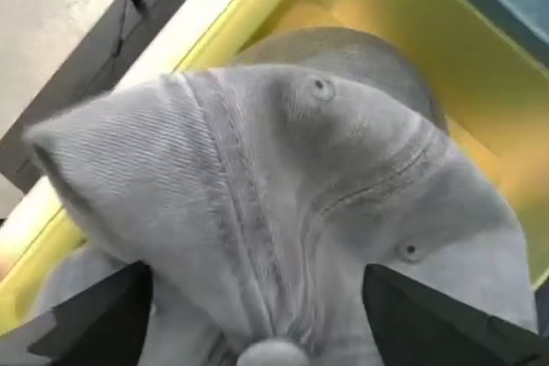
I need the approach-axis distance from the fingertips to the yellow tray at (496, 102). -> ~4.8 inches
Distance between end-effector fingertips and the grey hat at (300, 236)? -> ~0.6 inches
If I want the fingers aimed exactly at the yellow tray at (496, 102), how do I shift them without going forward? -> Right 5.2 inches, up 1.6 inches
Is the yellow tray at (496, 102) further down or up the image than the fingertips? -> Up
